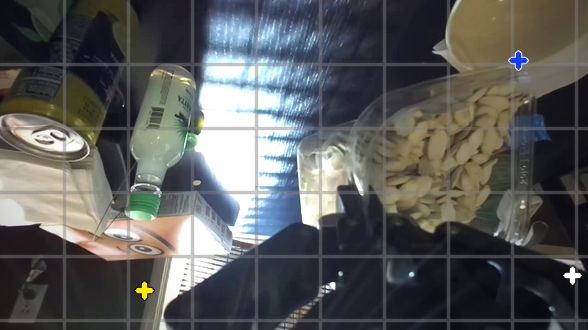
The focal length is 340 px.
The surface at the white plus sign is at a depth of 9.6 centimetres.
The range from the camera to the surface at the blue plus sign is 30.4 centimetres.
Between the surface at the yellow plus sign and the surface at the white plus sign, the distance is 133.7 centimetres.
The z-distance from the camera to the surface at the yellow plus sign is 120.5 centimetres.
